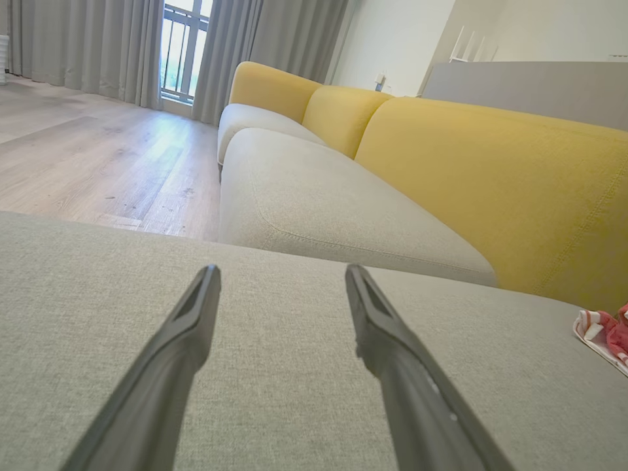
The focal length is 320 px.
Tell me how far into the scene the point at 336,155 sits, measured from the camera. In camera coordinates, the point at 336,155 has a depth of 134.8cm.
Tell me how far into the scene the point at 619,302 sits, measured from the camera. In camera coordinates, the point at 619,302 has a depth of 75.9cm.
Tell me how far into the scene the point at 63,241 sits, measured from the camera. In camera coordinates, the point at 63,241 has a depth of 25.6cm.
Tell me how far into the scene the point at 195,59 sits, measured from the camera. In camera coordinates, the point at 195,59 has a depth of 319.1cm.
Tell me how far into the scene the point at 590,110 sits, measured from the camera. In camera coordinates, the point at 590,110 has a depth of 98.1cm.
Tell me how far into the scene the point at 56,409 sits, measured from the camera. In camera coordinates, the point at 56,409 has a depth of 13.0cm.
